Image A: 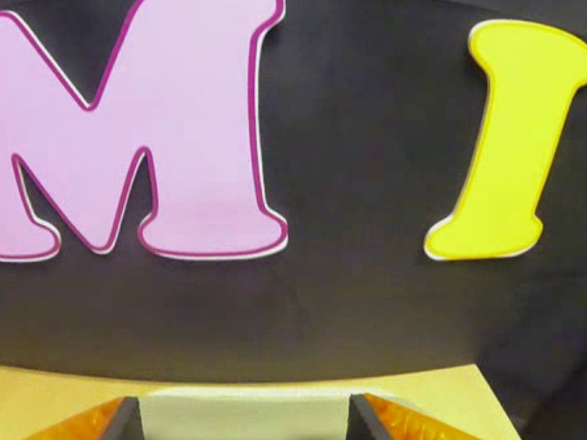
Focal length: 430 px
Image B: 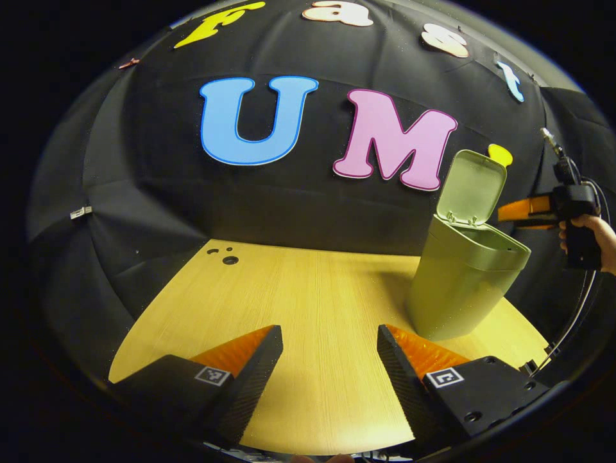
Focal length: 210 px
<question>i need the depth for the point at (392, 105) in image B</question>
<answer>The distance between the lens and the point at (392, 105) in image B is 0.429 meters.</answer>
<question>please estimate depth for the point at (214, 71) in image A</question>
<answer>The point at (214, 71) in image A appears at a camera distance of 0.322 meters.</answer>
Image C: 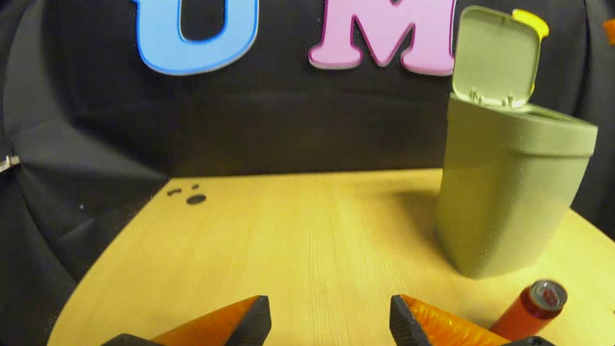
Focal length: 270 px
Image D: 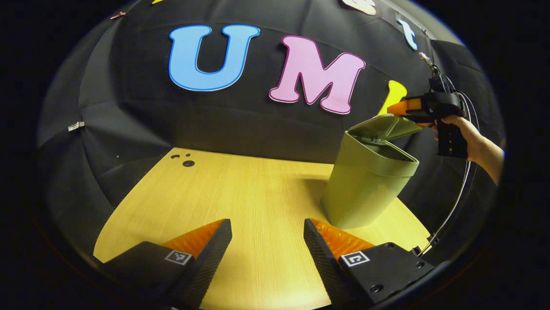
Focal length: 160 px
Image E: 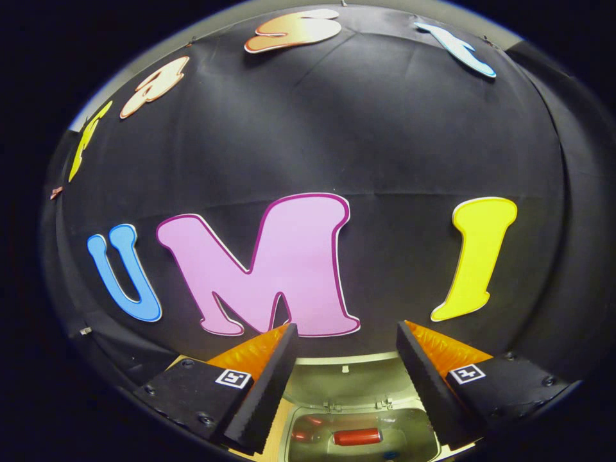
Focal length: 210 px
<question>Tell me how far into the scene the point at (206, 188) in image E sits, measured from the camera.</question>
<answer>The z-distance from the camera to the point at (206, 188) in image E is 0.289 meters.</answer>
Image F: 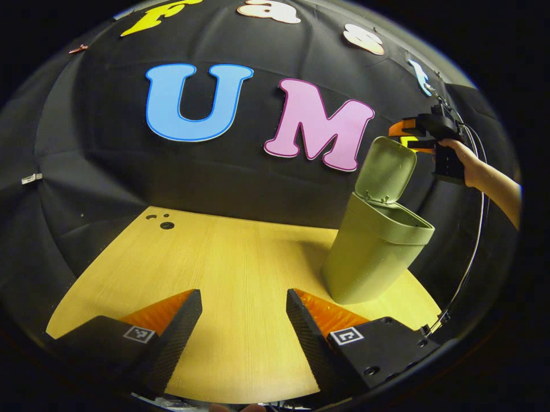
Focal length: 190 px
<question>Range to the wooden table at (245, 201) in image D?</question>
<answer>The depth of the wooden table at (245, 201) in image D is 0.473 meters.</answer>
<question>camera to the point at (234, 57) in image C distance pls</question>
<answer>From the lens, the point at (234, 57) in image C is about 0.479 meters away.</answer>
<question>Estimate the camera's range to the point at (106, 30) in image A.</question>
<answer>The distance between the lens and the point at (106, 30) in image A is 0.292 meters.</answer>
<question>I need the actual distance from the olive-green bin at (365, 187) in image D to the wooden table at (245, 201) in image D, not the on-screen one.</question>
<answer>A straight line from the olive-green bin at (365, 187) in image D to the wooden table at (245, 201) in image D would be 0.354 meters long.</answer>
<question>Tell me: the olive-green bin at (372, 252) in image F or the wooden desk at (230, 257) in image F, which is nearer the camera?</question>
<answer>Between the olive-green bin at (372, 252) in image F and the wooden desk at (230, 257) in image F, the one closer to the camera is the olive-green bin.</answer>
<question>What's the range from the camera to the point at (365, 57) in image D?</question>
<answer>From the lens, the point at (365, 57) in image D is about 0.449 meters away.</answer>
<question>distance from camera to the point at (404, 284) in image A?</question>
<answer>The estimated depth of the point at (404, 284) in image A from the camera is 0.477 meters.</answer>
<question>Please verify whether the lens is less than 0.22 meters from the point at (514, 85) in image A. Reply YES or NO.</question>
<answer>NO</answer>
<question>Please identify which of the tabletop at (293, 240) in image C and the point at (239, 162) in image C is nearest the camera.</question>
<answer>In the comparison between the tabletop at (293, 240) in image C and the point at (239, 162) in image C, the closer to the camera is the tabletop at (293, 240) in image C.</answer>
